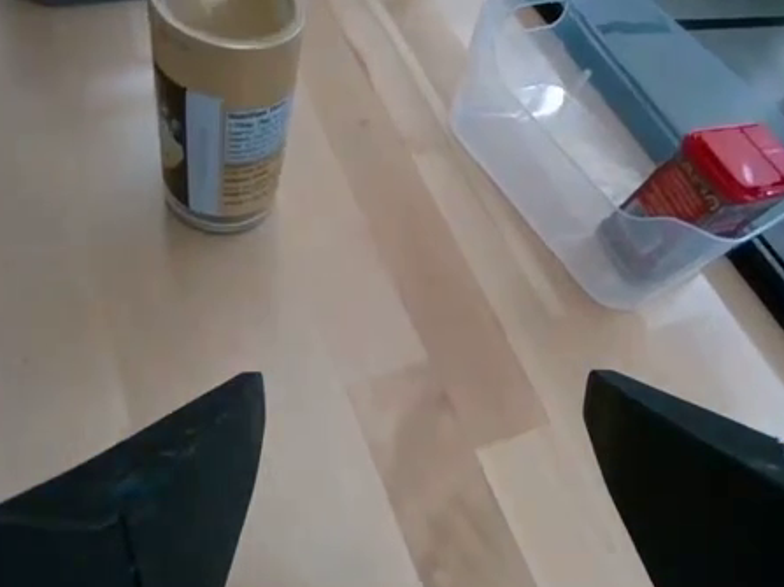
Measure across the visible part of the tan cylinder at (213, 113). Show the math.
Actual size: about 5.5 cm
Endpoints: (158, 113), (290, 113)
Size in the image = 290 - 158 = 132 px
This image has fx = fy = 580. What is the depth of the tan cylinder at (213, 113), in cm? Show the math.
Distance = focal length * actual size / size in the image = 580 * 5.5 / 132 = 24.2 cm
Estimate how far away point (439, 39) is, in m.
0.435
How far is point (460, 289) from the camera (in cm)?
31.5
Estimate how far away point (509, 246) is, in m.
0.341
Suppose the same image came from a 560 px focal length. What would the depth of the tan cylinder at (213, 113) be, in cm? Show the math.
Distance = focal length * actual size / size in the image = 560 * 5.5 / 132 = 23.3 cm
